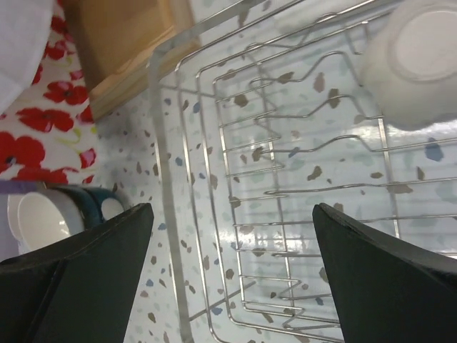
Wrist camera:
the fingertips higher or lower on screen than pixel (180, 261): higher
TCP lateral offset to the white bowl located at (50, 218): 243 mm left
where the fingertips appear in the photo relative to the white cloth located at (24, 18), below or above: below
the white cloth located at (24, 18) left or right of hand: left
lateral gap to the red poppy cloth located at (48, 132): 218 mm left
